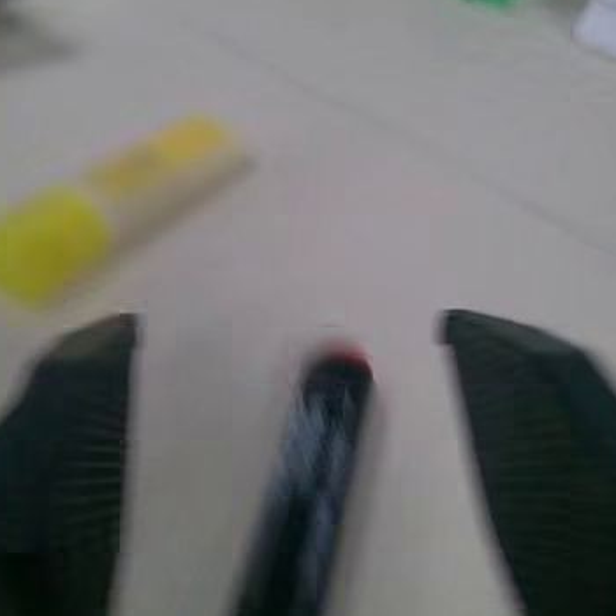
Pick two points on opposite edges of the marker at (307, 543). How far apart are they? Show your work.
Actual size ≈ 1.7 cm
Edges: (257, 529), (335, 552)
Size in pixels = √((335 − 257)² + (552 − 529)²) = 81 px
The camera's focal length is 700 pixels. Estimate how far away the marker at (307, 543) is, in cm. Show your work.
Distance from the camera = focal length × actual size / size in pixels = 700 × 1.7 / 81 = 14.7 cm
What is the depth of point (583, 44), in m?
0.457
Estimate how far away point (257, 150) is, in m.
0.267
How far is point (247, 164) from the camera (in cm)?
25.8
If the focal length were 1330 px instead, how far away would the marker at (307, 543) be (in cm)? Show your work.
Distance from the camera = focal length × actual size / size in pixels = 1330 × 1.7 / 81 = 27.9 cm
